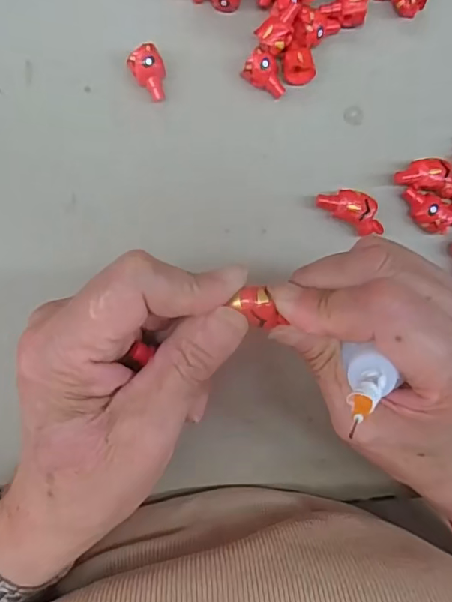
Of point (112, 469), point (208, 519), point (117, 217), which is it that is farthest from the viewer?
point (117, 217)

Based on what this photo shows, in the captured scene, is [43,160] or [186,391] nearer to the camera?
[186,391]

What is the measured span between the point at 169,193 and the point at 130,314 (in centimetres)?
12.7

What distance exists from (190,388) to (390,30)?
0.778 ft

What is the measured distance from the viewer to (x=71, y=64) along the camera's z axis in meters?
0.274

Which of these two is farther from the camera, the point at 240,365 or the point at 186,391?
the point at 240,365

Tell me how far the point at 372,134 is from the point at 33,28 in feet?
0.610

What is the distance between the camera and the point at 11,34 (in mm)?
270

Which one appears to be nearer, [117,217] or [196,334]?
[196,334]

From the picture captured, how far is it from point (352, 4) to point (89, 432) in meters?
0.254

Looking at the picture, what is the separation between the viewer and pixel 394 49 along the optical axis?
0.969ft

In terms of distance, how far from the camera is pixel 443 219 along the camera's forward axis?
0.281m

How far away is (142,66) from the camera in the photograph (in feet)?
0.878

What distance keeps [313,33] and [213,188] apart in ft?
0.313

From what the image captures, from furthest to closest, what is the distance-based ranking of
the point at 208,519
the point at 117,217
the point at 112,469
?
1. the point at 117,217
2. the point at 208,519
3. the point at 112,469

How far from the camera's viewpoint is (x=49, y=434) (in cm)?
17.6

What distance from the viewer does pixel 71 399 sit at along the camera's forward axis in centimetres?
17.3

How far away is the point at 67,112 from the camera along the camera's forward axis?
274mm

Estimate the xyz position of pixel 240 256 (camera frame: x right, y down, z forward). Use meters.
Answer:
(0.008, -0.024, 0.287)

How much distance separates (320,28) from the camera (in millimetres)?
277

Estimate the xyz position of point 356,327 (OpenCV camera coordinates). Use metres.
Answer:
(0.043, 0.009, 0.171)

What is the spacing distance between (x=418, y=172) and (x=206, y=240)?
120mm

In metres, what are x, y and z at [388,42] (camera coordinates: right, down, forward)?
(0.091, -0.144, 0.295)
